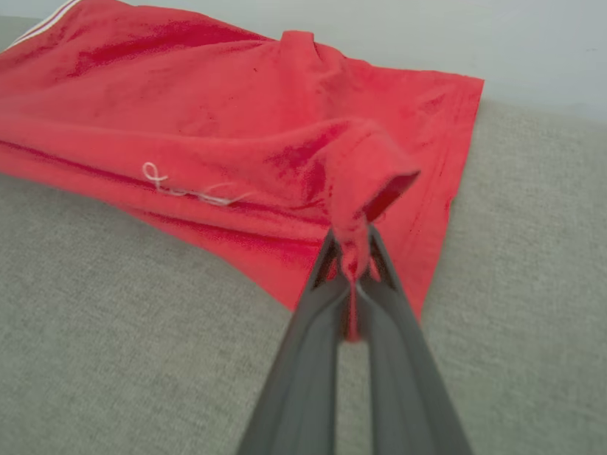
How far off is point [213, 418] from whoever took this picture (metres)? 0.158 metres.
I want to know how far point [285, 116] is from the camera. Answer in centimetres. 24.8 centimetres.
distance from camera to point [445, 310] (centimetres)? 17.2 centimetres.
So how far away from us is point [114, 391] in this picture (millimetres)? 170 millimetres.
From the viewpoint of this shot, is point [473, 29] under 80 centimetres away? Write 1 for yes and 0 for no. 1
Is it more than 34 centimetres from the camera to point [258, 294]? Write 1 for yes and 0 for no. 0
